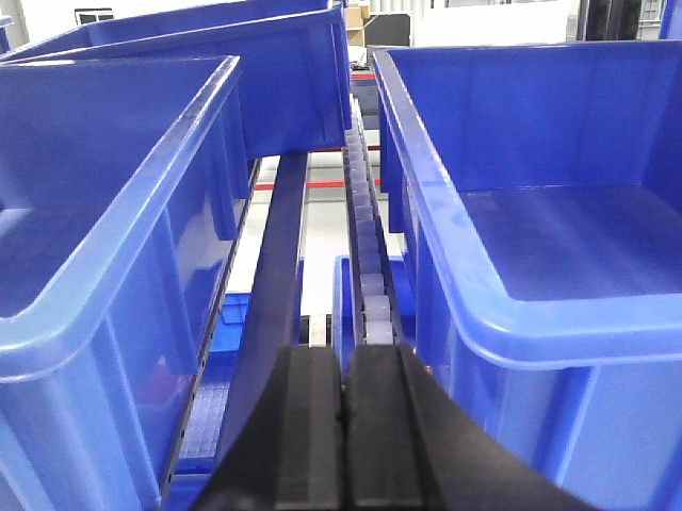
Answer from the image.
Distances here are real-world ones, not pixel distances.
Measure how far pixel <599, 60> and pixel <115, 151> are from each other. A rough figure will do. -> 54 cm.
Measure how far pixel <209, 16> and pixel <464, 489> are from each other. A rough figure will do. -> 96 cm.
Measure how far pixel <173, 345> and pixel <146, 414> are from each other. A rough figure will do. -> 6 cm.
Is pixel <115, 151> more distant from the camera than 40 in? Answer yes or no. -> No.
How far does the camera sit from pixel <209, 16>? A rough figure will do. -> 90 cm.
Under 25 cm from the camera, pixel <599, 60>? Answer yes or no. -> No.
